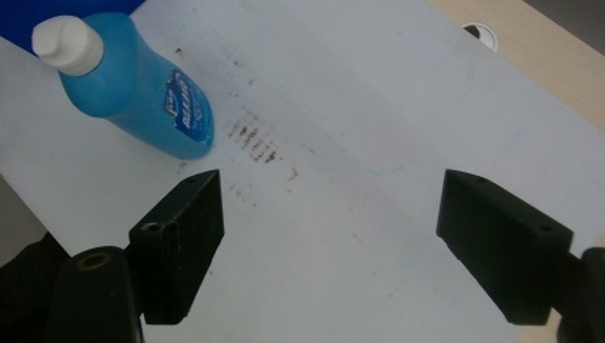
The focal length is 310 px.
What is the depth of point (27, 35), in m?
0.327
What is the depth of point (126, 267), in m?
0.062
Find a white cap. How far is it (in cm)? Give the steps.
Pixel: (66, 42)
Opposite edges: (55, 66), (81, 19)
Apparent span = sqrt((81 - 55)^2 + (66 - 19)^2) = 54 px
Physical span: about 3.2 cm
Depth = focal length * physical span / apparent span = 310 * 3.2 / 54 = 18.4 cm
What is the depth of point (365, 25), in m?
0.371
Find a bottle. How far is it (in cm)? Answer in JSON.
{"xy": [127, 87], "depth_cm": 20.6}
